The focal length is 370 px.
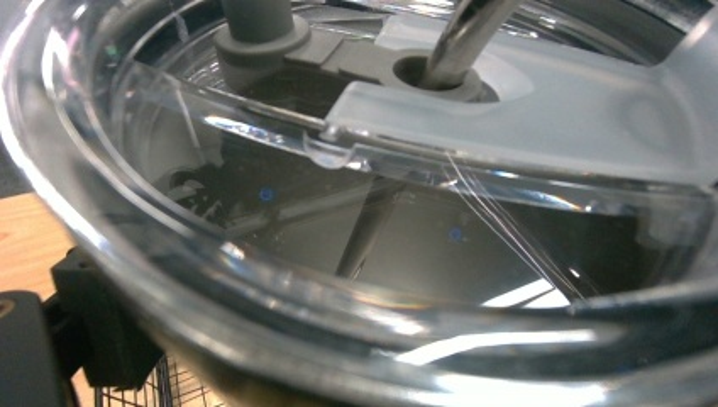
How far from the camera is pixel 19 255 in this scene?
268mm

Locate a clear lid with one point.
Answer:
(356, 160)
